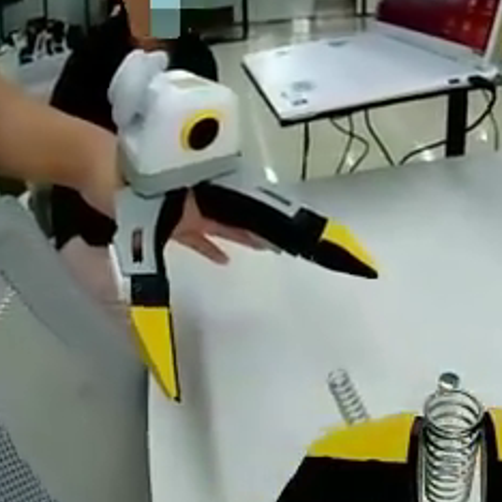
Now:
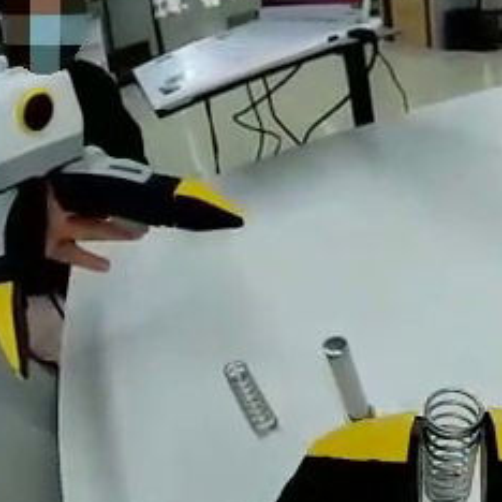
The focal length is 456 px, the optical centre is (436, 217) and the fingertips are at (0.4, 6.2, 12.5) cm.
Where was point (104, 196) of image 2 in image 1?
[247, 213]
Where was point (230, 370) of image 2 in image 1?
[333, 377]
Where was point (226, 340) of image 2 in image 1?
[329, 346]
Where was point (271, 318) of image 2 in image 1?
[372, 335]
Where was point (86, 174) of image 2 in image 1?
[235, 191]
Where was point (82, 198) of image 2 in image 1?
[223, 208]
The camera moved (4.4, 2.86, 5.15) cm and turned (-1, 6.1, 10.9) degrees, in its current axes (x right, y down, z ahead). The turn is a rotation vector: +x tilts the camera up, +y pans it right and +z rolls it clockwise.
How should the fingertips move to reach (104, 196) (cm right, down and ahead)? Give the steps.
Match in image 1: (247, 213)
Lens distortion: too large to triangulate
Depth by eye: about 22.9 cm
Right of the camera: about -20.8 cm
Down from the camera: about -1.3 cm
Offset = (right, down, depth) - fingertips = (-20.8, -1.3, 22.9) - (0.4, 6.2, 12.5) = (-21.2, -7.5, 10.4) cm
Would the fingertips close on that exact spot? no
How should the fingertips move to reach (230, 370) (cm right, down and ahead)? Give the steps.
Match in image 1: (333, 377)
Lens distortion: too large to triangulate
Depth by eye: about 24.1 cm
Right of the camera: about -12.3 cm
Down from the camera: about 9.1 cm
Offset = (right, down, depth) - fingertips = (-12.3, 9.1, 24.1) - (0.4, 6.2, 12.5) = (-12.7, 2.9, 11.6) cm
Would the fingertips close on that exact spot? no
